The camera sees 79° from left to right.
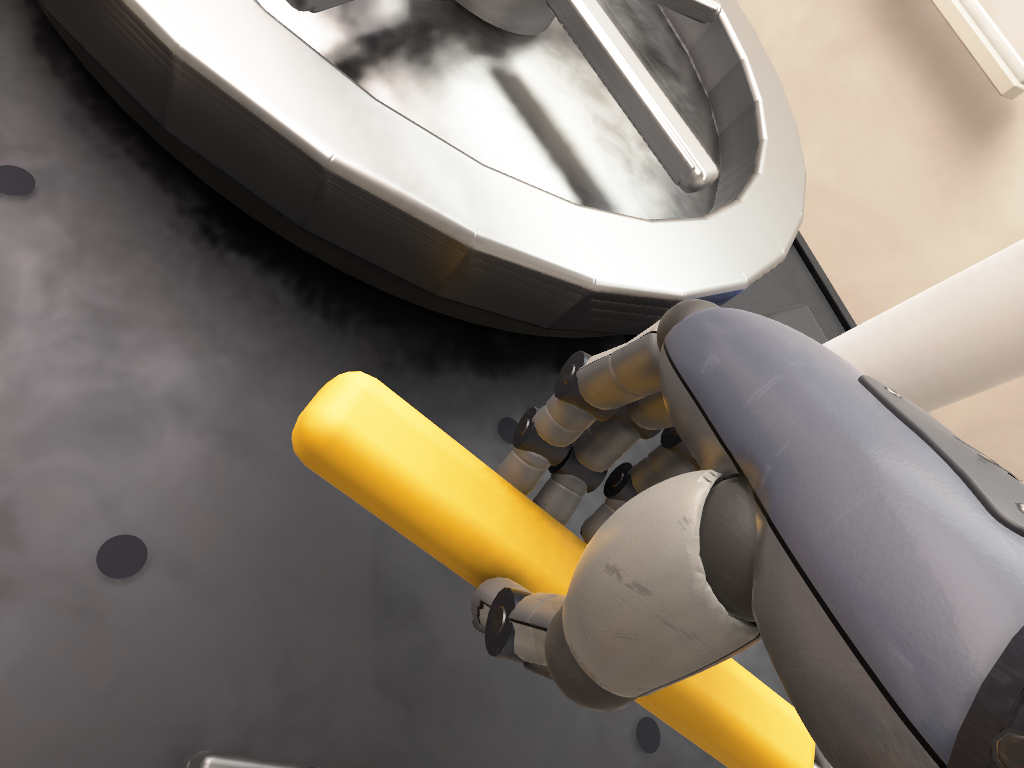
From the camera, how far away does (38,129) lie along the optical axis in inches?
17.96

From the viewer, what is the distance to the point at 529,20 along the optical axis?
0.723 meters

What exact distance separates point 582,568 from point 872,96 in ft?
8.729

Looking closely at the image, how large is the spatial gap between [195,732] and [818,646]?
0.393 metres

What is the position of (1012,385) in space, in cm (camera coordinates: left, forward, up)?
(-166.2, 206.6, -0.5)

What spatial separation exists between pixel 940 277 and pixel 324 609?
2428 mm

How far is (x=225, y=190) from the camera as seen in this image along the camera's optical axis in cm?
49.1

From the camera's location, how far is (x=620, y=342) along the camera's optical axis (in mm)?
702

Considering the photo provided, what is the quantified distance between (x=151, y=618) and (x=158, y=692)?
41 millimetres

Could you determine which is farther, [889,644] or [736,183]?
[736,183]

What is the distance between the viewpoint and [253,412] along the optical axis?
451mm

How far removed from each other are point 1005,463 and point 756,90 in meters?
1.944

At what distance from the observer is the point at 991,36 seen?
1.825m

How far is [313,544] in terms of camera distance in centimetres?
43.3

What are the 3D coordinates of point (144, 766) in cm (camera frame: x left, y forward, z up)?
(19.9, 33.8, -20.8)

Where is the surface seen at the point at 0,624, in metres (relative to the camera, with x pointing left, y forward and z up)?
(0.273, 0.332, -0.128)

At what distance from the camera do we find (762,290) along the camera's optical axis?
0.928m

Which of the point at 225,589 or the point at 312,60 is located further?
the point at 312,60

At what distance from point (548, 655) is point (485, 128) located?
0.609 meters

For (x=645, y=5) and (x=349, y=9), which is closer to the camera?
(x=349, y=9)

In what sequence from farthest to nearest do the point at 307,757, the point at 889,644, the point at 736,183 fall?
the point at 736,183, the point at 307,757, the point at 889,644

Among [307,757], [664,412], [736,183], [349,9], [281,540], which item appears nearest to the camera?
[664,412]

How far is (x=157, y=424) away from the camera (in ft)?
1.357
